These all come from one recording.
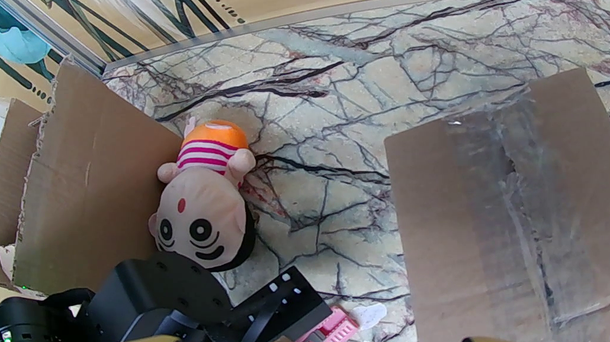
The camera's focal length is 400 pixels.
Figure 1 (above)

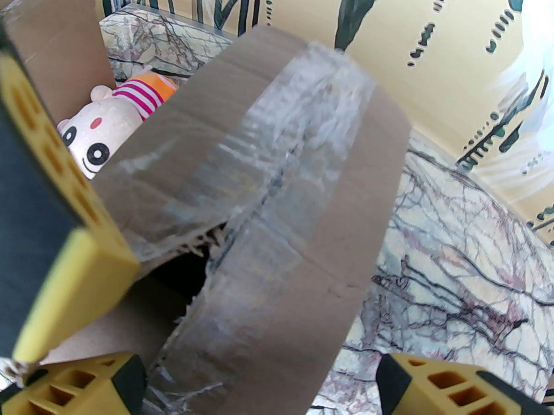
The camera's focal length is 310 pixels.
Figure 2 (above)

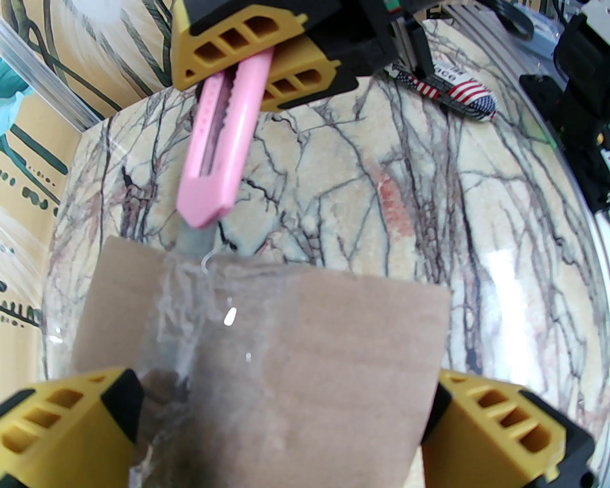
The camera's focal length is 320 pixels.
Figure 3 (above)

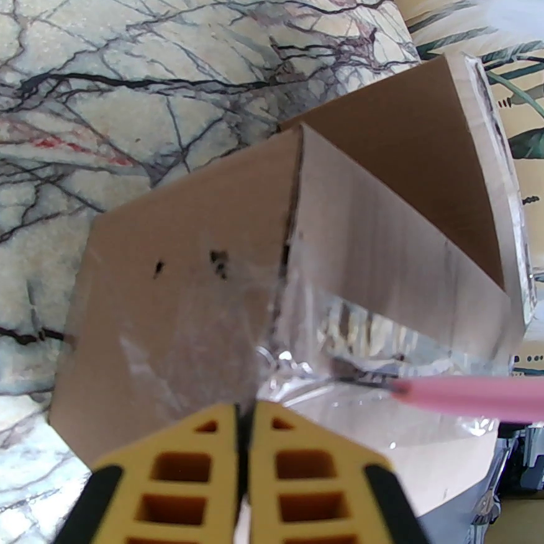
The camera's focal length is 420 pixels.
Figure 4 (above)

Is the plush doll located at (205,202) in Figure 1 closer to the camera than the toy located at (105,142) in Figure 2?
Nope
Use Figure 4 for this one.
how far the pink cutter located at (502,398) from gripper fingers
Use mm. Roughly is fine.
67 mm
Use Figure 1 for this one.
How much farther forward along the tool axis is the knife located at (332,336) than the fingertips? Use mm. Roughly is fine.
151 mm
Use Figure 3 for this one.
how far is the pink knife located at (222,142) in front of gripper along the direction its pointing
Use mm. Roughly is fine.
44 mm
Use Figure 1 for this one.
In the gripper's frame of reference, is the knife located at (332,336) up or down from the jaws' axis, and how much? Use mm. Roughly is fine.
Down: 236 mm
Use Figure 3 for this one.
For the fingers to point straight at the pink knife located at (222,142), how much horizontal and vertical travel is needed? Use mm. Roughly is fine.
Left: 11 mm and up: 63 mm
